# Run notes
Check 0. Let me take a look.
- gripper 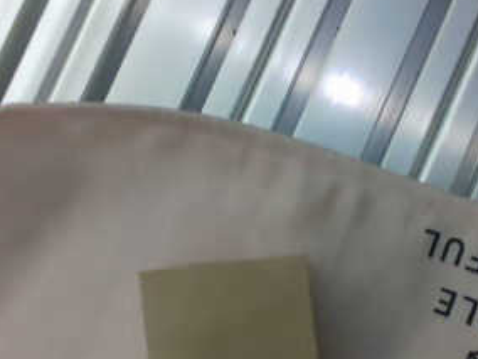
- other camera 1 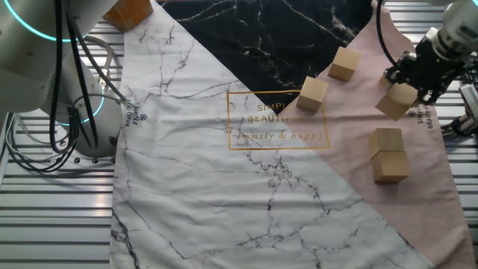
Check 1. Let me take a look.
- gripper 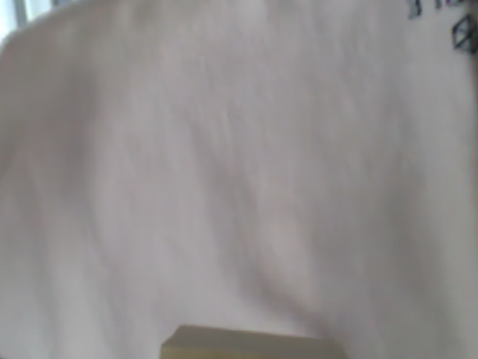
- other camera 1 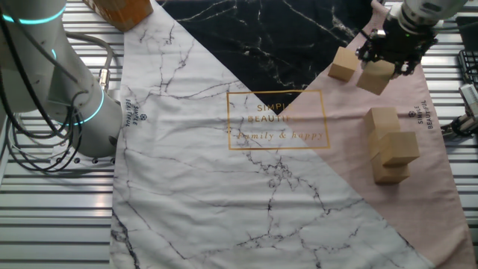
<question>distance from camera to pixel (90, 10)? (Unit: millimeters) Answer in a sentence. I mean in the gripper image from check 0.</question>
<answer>The distance from the camera to pixel (90, 10) is 334 millimetres.</answer>
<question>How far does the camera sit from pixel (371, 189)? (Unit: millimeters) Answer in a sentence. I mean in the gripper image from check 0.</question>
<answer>The range from the camera to pixel (371, 189) is 315 millimetres.</answer>
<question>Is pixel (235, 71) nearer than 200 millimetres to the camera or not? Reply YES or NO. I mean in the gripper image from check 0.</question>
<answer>NO</answer>
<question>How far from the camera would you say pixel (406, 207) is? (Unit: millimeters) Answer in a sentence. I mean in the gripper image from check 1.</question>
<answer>From where the picture was taken, pixel (406, 207) is about 367 millimetres away.</answer>
